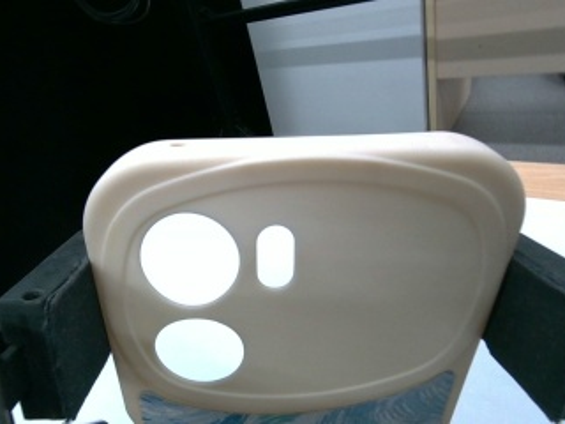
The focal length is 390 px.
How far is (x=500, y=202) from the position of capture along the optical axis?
0.07m

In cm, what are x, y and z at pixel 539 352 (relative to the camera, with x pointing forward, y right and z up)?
(7.5, 4.8, -2.7)

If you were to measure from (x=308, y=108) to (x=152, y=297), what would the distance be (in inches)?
69.07

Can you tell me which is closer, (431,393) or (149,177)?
(149,177)

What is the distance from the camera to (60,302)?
0.07 meters

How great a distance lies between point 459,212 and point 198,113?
1659mm

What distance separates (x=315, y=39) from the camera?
1527mm

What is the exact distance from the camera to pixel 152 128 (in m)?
1.46

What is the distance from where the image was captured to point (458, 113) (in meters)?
1.79

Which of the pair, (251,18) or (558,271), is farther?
(251,18)

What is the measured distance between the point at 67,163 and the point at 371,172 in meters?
1.35

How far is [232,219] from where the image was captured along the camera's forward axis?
70 millimetres

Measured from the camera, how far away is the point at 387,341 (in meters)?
0.08

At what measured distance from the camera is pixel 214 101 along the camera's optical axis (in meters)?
1.54

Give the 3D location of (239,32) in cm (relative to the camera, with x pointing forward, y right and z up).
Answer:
(141.4, -16.2, 66.8)

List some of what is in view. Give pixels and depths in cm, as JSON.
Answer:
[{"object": "case", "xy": [301, 272], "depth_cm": 7.5}]

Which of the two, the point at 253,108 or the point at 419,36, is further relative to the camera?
the point at 253,108

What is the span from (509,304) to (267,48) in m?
1.76
